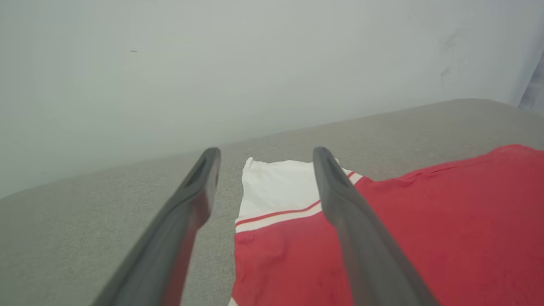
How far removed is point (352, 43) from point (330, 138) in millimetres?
307

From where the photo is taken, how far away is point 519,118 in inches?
17.47

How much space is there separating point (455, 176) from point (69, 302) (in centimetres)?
44.6

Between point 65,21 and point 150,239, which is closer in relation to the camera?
point 150,239

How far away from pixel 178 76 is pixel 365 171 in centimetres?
41.3

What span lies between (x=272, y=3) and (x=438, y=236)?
49.1cm

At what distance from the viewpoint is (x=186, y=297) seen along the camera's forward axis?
0.206 metres

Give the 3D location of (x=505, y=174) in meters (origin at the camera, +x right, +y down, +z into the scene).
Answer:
(0.313, 0.029, 0.301)

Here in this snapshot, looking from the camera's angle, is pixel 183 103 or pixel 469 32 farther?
pixel 469 32

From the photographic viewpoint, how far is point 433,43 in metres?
0.638

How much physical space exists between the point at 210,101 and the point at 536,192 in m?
0.565

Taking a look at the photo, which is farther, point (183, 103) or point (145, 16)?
point (183, 103)

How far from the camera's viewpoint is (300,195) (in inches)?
11.50

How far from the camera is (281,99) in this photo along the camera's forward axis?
58.9cm

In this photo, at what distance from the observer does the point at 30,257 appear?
0.820ft

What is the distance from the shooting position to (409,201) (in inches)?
10.82

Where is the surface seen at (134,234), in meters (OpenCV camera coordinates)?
(-0.153, 0.091, 0.266)

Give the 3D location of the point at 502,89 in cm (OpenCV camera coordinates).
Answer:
(87.5, -23.8, 83.4)

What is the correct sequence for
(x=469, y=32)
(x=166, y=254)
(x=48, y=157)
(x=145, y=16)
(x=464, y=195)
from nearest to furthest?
(x=166, y=254)
(x=464, y=195)
(x=145, y=16)
(x=48, y=157)
(x=469, y=32)

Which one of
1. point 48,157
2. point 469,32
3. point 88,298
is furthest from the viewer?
point 469,32

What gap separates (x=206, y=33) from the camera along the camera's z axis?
1.525ft

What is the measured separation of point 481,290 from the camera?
0.638 feet

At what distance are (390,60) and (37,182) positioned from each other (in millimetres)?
923
